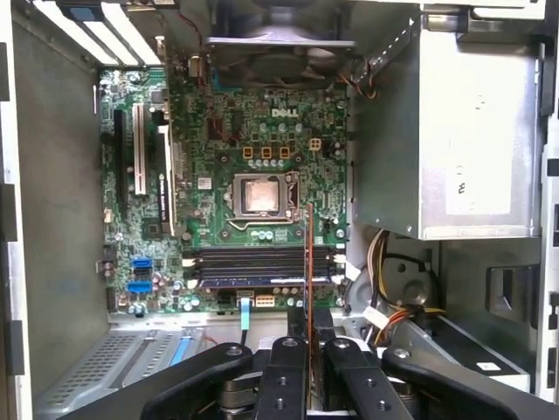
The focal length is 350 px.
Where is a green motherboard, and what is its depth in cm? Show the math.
Location: (214, 170)
Opposite edges: (103, 182), (345, 183)
Span in pixels = sqrt((345 - 103)**2 + (183 - 182)**2) = 242 px
Real span ~ 24.4 cm
Distance = focal length * real span / span in pixels = 350 * 24.4 / 242 = 35.3 cm
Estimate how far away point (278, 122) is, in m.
0.348
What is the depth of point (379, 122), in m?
0.285
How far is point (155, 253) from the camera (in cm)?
34.8
